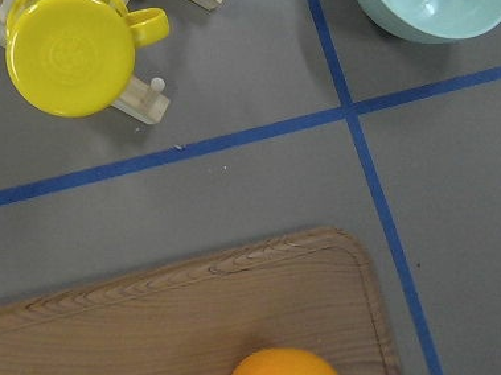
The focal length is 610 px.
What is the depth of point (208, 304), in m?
0.374
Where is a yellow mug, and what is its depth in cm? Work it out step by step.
Pixel: (76, 37)
Edge pixels: (7, 13), (131, 74)
Size in pixels = sqrt((131 - 7)**2 + (74 - 13)**2) = 138 px
Actual size ~ 6.7 cm
Distance from the camera = focal length * actual size / size in pixels = 610 * 6.7 / 138 = 29.6 cm
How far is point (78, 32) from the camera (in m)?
0.294
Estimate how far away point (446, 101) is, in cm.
45.6
